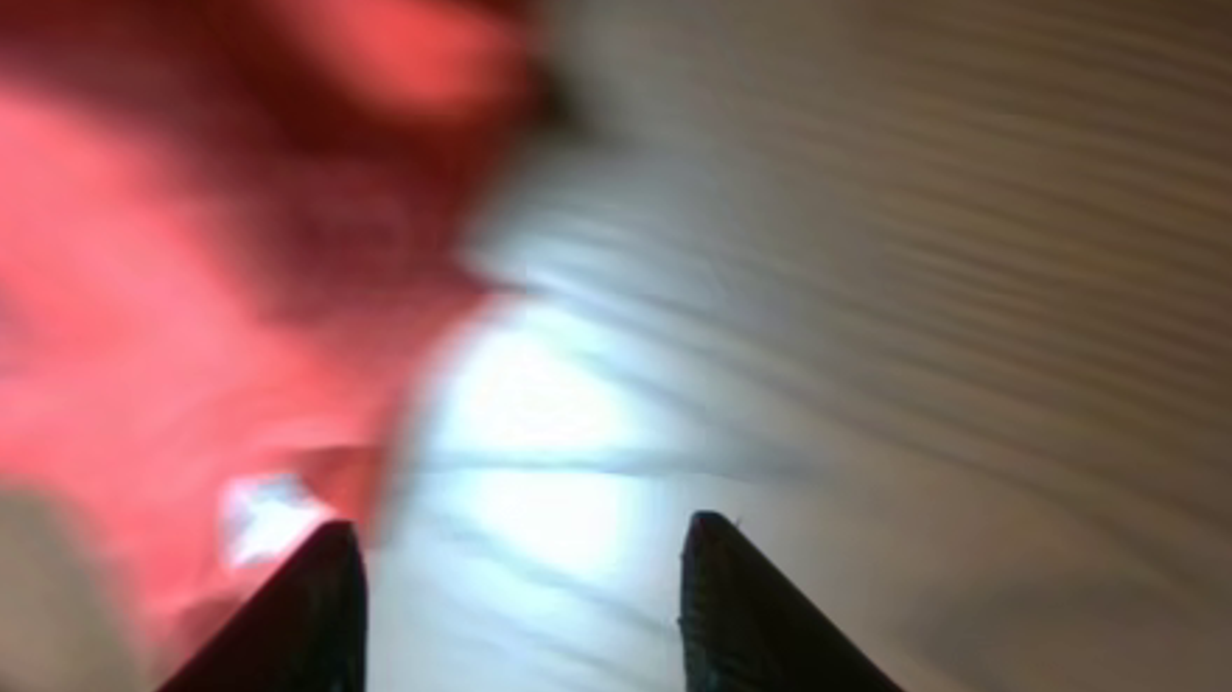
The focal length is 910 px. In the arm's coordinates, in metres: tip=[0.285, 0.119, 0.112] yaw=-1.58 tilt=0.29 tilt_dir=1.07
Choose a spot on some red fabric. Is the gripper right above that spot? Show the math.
Red fabric: pixel (82, 82)
Going straight down, the gripper lands at: (658, 257)
Offset right in the picture ≈ -0.117 m
Offset up in the picture ≈ 0.040 m
Picture right, in the arm's axes = (cos(yaw), sin(yaw)) = (cos(-1.58), sin(-1.58)) = (-0.009, -1.000)
Picture up, in the arm's axes = (-sin(yaw), cos(yaw)) = (1.000, -0.009)
Move = offset right × picture right + offset up × picture up = -0.117 × (-0.009, -1.000) + 0.040 × (1.000, -0.009) = (0.041, 0.117) m
Goal = tip + move = (0.285, 0.119) + (0.041, 0.117) = (0.326, 0.236) m
Distance to move = √(0.041² + 0.117²) = 0.124 m
Lined up (within 0.02 m)? 0.124 ≥ 0.02, so no
